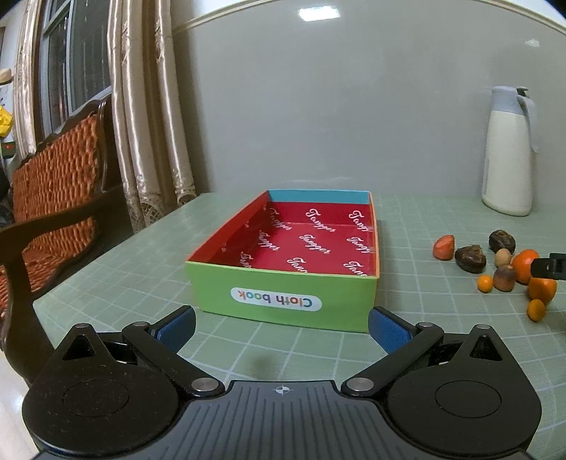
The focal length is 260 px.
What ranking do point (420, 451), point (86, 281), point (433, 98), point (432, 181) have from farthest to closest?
point (432, 181)
point (433, 98)
point (86, 281)
point (420, 451)

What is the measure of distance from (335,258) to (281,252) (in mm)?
74

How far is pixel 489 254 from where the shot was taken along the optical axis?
291mm

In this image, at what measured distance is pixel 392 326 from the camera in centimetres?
10.7

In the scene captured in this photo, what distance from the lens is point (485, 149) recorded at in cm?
42.5

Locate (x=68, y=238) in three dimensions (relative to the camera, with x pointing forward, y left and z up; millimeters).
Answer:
(802, 853, 22)

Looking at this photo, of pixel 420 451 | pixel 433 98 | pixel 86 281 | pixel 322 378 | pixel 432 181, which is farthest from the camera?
pixel 432 181

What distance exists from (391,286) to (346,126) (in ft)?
1.486

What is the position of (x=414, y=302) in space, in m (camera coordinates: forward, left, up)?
(0.240, -0.134, -0.058)

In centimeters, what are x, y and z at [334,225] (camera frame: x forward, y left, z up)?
(42.2, -8.4, 3.0)

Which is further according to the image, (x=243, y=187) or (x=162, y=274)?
(x=243, y=187)

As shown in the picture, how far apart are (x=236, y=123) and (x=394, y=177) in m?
0.440

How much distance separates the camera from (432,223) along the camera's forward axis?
0.403m

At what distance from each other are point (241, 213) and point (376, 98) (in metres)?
0.444

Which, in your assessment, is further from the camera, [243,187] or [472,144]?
[243,187]

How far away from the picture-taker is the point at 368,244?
1.165ft

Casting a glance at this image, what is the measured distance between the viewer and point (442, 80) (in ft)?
1.454

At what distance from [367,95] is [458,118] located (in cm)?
23.0

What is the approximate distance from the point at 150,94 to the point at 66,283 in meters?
0.558

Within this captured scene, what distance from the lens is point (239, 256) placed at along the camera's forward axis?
33.9 centimetres

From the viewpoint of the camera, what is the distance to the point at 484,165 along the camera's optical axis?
0.440m

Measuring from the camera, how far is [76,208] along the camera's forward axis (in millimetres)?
560

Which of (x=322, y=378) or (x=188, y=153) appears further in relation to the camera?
(x=188, y=153)
